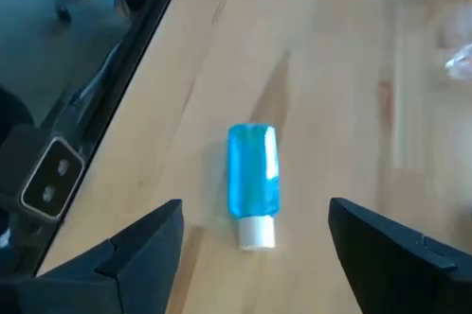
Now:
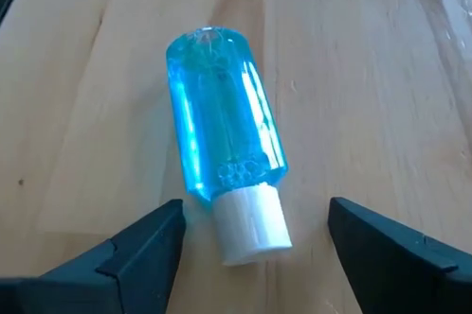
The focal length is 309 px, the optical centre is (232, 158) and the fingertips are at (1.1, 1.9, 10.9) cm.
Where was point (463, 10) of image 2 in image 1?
[403, 139]
